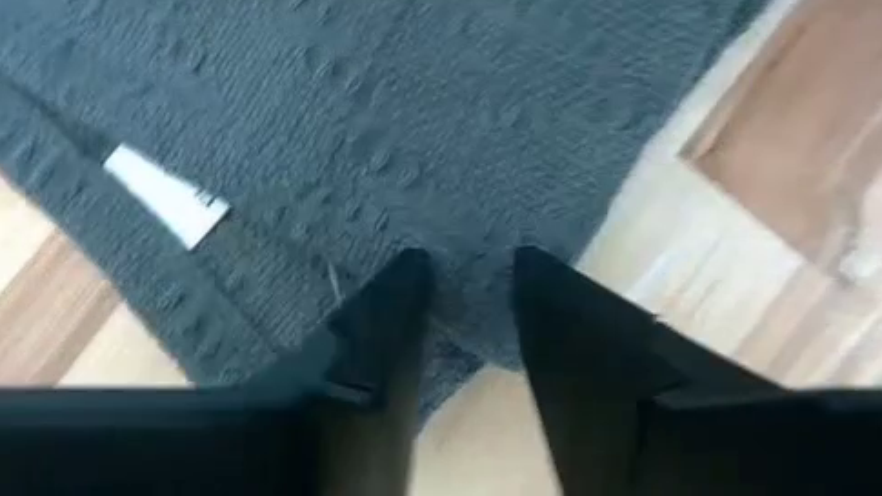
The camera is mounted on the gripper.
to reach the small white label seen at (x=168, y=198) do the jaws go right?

no

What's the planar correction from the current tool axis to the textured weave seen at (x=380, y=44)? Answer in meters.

Shift 0.019 m to the left and 0.040 m up.

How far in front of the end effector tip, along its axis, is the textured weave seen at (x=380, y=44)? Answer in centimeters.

2.5 cm along the approach axis.

